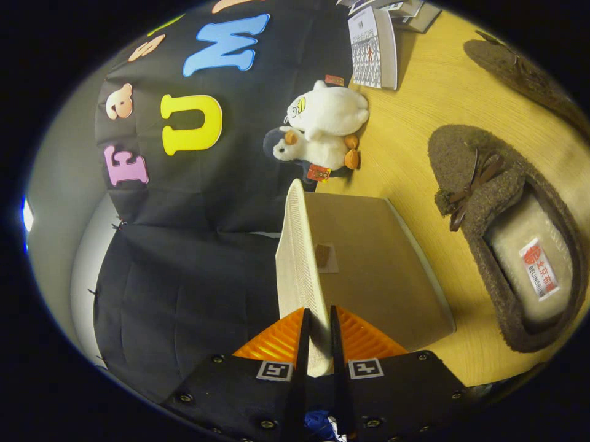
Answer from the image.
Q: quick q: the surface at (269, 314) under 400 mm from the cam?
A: no
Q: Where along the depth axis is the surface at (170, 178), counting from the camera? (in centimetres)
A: 84.3 cm
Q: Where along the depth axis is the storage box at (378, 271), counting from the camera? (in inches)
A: 7.7 in
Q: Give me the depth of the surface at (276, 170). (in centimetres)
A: 85.7 cm
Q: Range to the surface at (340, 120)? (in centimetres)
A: 38.3 cm
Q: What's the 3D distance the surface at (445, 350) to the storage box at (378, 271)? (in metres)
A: 0.193 m
